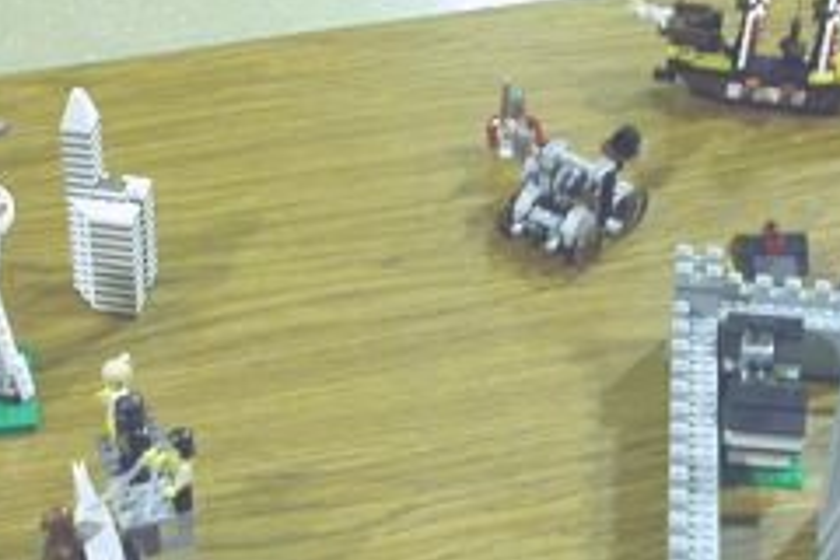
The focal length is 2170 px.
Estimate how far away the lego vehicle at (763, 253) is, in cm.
122.5
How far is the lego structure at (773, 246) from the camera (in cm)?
122.5
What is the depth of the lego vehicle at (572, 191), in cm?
125.8
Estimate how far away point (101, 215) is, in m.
1.151
